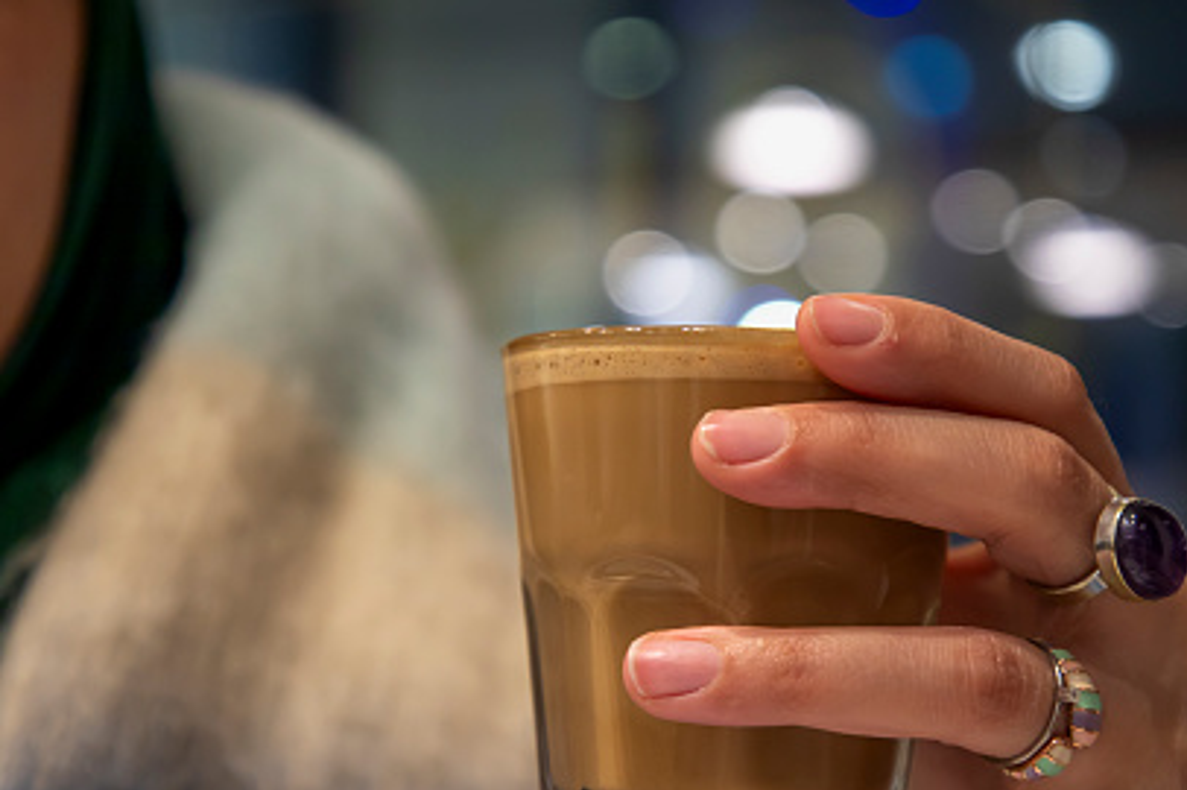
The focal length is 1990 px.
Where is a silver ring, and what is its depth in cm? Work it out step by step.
Position in the image: (1062, 721)
Opposite edges: (1036, 779), (1083, 665)
Apparent size = √((1083 - 1036)² + (779 - 665)²) = 123 px
Actual size ≈ 2.0 cm
Distance from the camera = focal length × actual size / apparent size = 1990 × 2.0 / 123 = 32.4 cm
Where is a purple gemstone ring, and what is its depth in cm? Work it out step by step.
Position in the image: (1132, 554)
Opposite edges: (1059, 598), (1182, 525)
Apparent size = √((1182 - 1059)² + (598 - 525)²) = 143 px
Actual size ≈ 2.3 cm
Distance from the camera = focal length × actual size / apparent size = 1990 × 2.3 / 143 = 32.0 cm
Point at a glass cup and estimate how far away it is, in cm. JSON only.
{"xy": [691, 574], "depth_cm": 32.2}
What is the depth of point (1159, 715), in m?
0.355
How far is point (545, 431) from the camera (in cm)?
32.9
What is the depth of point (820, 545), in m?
0.322
